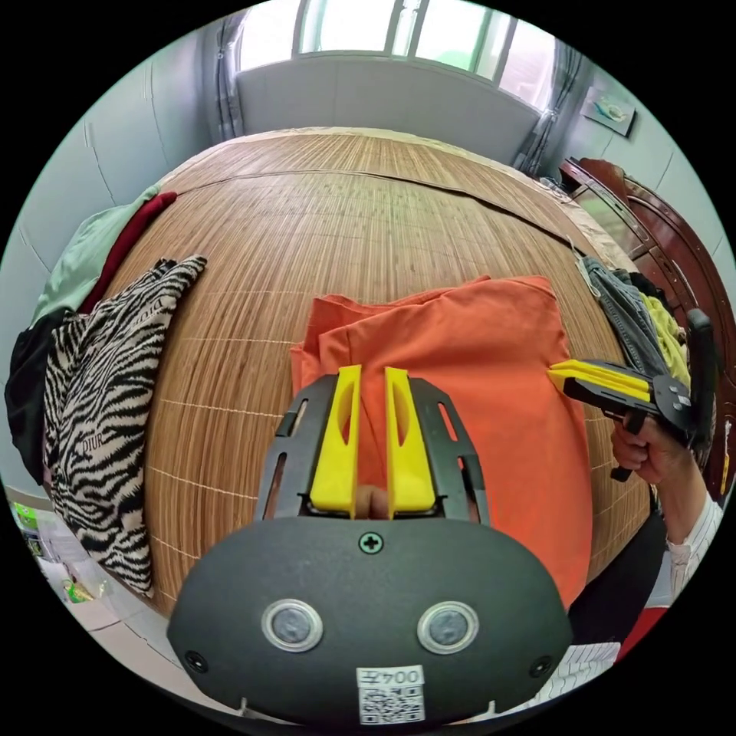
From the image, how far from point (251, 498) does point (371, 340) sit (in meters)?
0.17

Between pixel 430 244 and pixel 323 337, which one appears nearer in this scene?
pixel 323 337

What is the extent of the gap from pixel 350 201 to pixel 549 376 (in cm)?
40.5

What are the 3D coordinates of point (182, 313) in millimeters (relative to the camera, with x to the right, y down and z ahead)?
(-227, -74, 194)

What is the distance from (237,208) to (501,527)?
58.3cm

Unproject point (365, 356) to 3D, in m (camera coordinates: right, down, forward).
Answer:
(-0.005, -0.016, 0.187)

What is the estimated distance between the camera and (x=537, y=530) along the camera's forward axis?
13.6 centimetres

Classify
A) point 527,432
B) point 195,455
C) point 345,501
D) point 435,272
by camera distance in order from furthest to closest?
point 435,272 > point 527,432 > point 195,455 > point 345,501

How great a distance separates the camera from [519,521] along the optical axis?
14.0 cm

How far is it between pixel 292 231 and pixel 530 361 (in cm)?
35.4

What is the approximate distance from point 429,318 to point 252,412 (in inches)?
7.43

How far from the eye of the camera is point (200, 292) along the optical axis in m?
0.21

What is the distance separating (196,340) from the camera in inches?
7.24

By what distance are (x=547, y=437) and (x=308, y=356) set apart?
24.4cm

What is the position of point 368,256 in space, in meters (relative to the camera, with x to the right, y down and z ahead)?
(-0.003, -0.152, 0.254)

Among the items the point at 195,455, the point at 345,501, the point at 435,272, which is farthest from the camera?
the point at 435,272

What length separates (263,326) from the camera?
0.20 m

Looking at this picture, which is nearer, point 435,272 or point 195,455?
point 195,455

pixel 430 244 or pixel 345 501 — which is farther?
pixel 430 244

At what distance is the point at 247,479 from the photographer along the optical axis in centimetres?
14.5

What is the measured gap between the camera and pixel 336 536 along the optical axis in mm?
47

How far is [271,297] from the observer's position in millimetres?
212

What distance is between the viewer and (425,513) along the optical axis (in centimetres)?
6.1
